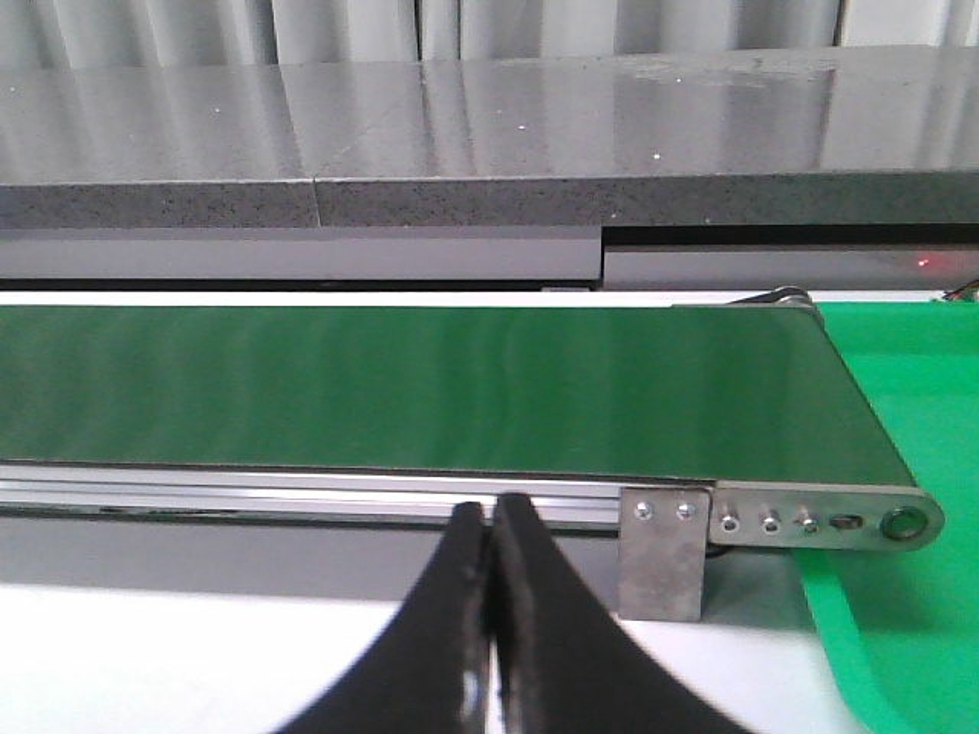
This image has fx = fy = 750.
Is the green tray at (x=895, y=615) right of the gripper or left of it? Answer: right
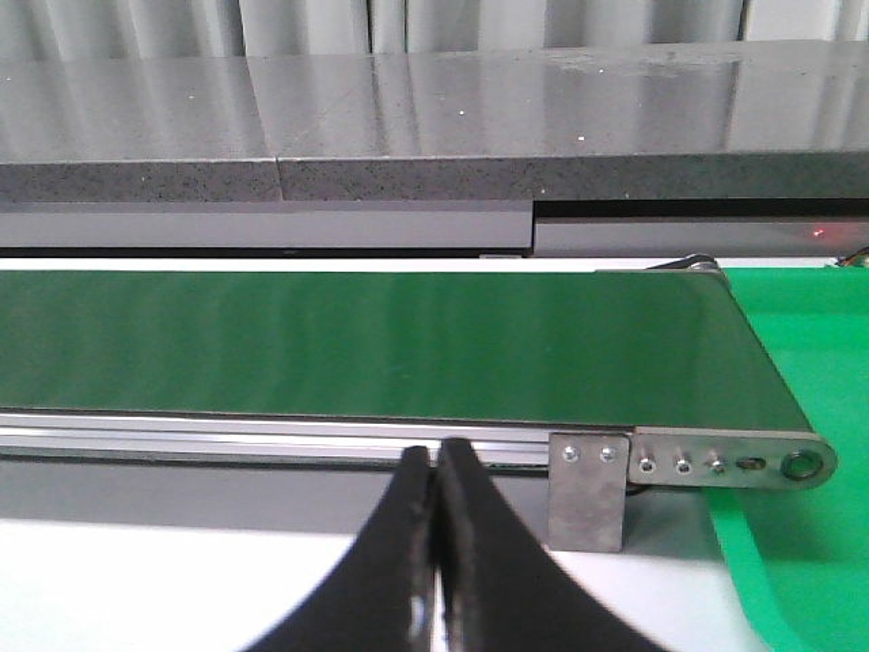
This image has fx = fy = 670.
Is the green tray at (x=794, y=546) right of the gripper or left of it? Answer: right
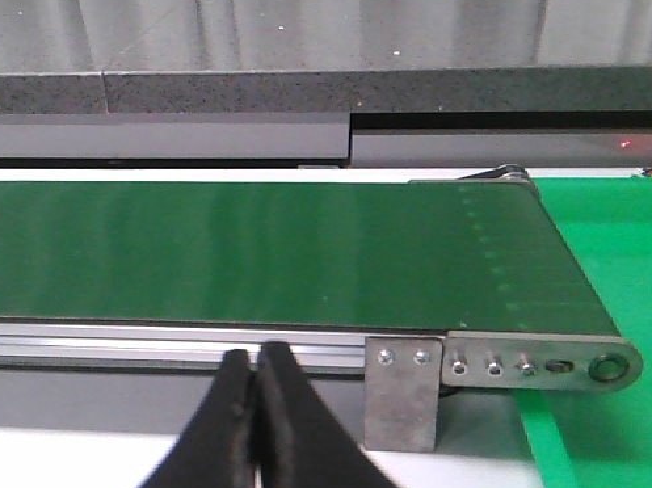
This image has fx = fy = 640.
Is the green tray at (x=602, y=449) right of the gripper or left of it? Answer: right
